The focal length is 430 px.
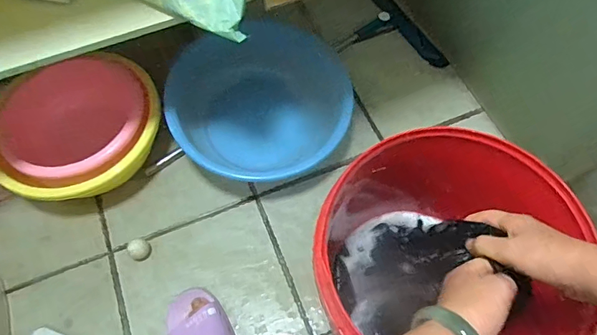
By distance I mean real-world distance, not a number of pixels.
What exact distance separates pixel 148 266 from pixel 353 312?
0.413 meters

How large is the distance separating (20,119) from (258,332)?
59.7 cm

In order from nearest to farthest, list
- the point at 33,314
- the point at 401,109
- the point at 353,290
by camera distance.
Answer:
the point at 353,290
the point at 33,314
the point at 401,109

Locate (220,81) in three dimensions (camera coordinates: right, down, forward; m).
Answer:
(-0.166, -0.183, 0.912)

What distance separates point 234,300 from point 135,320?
0.608 feet

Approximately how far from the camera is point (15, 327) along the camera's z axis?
30.75 inches

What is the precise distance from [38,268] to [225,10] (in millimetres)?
614

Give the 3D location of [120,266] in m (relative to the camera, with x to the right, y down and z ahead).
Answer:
(-0.344, 0.192, 0.828)

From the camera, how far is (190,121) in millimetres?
890

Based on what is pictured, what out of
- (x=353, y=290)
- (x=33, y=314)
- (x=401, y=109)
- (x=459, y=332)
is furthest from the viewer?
(x=401, y=109)

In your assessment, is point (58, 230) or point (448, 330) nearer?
point (448, 330)

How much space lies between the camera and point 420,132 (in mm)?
523

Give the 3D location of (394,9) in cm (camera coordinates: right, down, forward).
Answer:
(25.0, -41.1, 110.3)

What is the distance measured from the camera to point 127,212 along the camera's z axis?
0.883 m

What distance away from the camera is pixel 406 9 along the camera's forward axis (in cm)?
109.7

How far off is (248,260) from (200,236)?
4.34 inches

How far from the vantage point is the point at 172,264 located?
0.830 metres

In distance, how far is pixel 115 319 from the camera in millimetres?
785

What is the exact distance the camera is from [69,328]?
2.543 ft

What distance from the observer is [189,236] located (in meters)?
0.851

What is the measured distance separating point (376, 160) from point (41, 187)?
622 mm

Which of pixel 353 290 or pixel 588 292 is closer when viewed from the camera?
pixel 588 292

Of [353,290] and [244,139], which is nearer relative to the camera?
[353,290]
